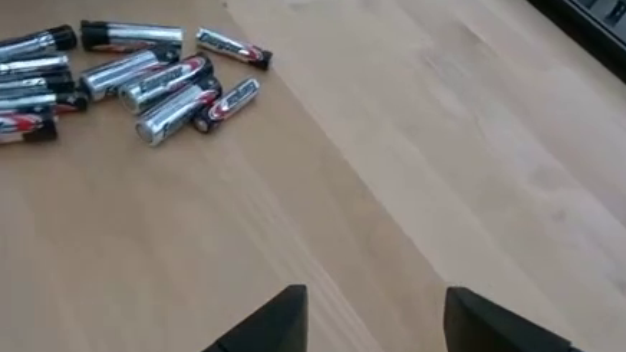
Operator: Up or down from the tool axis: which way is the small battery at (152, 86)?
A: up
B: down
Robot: A
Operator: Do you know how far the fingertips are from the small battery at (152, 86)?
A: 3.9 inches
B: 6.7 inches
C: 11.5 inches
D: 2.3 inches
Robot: B
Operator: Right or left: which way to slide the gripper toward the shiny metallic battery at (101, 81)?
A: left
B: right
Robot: A
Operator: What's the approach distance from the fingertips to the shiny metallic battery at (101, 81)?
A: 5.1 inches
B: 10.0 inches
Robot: A
